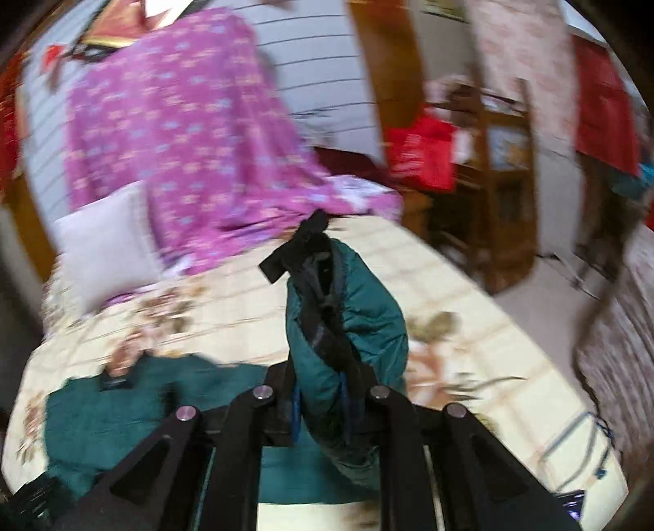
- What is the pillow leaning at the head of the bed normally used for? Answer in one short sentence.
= It is normally used to support a person's head while they rest or sleep.
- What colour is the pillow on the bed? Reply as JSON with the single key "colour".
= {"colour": "white"}
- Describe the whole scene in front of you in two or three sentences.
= You are looking at a bed in a cluttered bedroom, with your black gripper reaching over dark green fabric that lies partly bunched up on the mattress. A pillow and a purple patterned cloth are at the far end of the bed. Behind it are wooden furniture, a red bag and some hanging fabrics.
- distance camera the point at (446, 398)
Give it in mm. Just the number.
= 241
